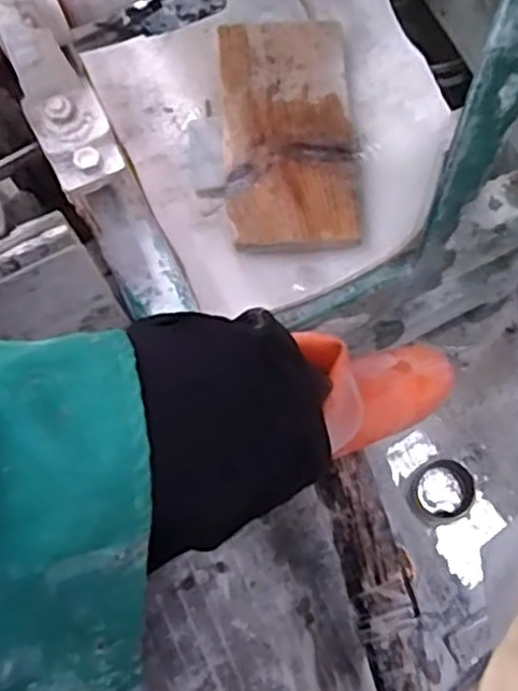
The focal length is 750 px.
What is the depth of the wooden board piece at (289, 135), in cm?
73.2
